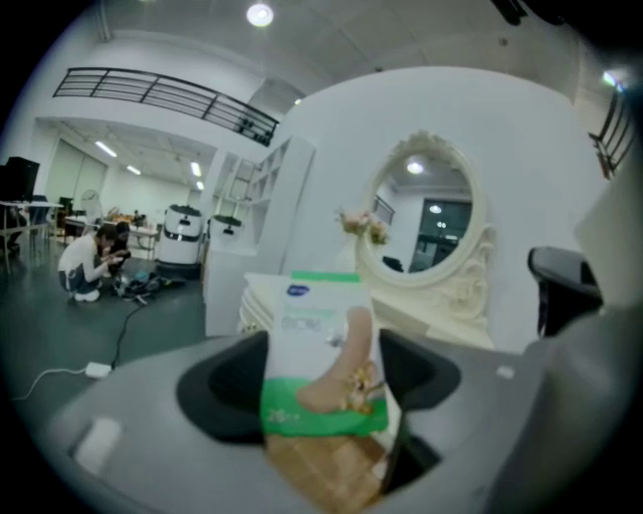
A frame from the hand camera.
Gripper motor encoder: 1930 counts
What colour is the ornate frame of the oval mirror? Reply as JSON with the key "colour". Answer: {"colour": "white"}
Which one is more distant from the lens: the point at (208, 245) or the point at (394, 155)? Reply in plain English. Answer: The point at (208, 245) sits farther back.
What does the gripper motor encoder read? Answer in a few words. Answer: 1930 counts
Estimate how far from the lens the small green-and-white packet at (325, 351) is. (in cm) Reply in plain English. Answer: Estimated at 7.6 cm.
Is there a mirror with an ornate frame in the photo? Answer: Yes, there is.
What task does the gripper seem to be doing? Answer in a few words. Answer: Gripping or handling a packet
